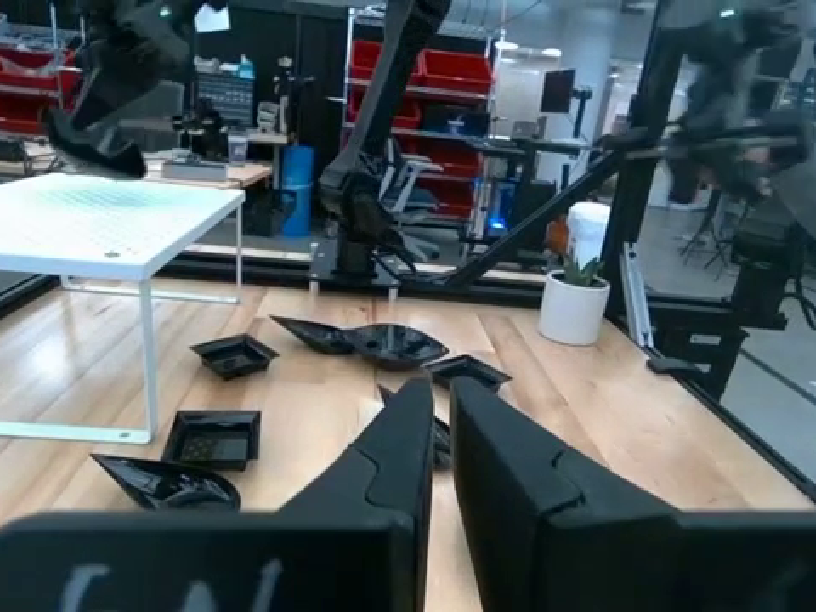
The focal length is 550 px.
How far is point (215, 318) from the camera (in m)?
0.627
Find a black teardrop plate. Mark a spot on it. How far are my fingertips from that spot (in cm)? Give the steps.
Where the fingertips would meet: pixel (445, 408), depth ≈ 11.0 cm
Black teardrop plate: pixel (164, 485), depth ≈ 32.4 cm
Ahead = object depth − fingertip depth = 32.4 − 11.0 = 21.4 cm
Right of the fingertips ≈ -14.6 cm
Down from the fingertips ≈ 8.3 cm
Straight-line distance = √(ahead² + right² + down²) = √(21.4² + (-14.6)² + 8.3²) = 27.2 cm
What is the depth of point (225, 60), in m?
3.373
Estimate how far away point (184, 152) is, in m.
2.621
